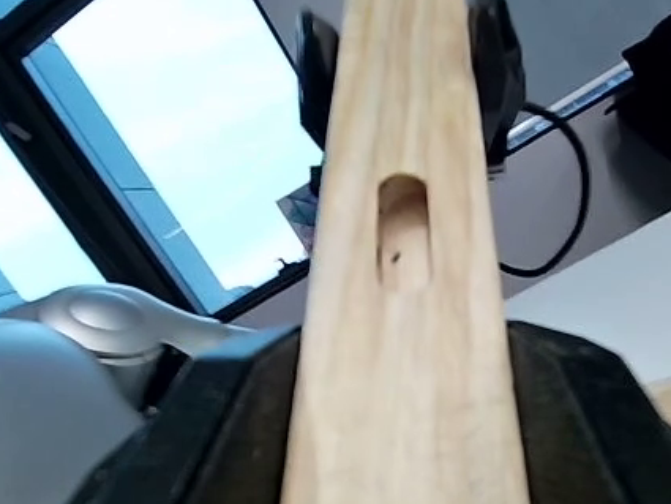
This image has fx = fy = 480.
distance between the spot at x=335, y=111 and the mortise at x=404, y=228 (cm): 3.8
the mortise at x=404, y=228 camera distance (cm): 10.9
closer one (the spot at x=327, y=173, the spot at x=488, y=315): spot at x=488, y=315
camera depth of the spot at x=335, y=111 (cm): 12.7
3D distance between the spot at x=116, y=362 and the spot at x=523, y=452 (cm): 23.2
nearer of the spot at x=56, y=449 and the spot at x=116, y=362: spot at x=56, y=449
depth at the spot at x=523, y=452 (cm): 7.2
